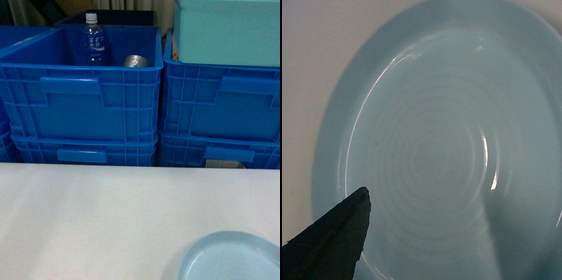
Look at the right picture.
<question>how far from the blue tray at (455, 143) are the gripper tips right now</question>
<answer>Something like 5.3 cm.</answer>
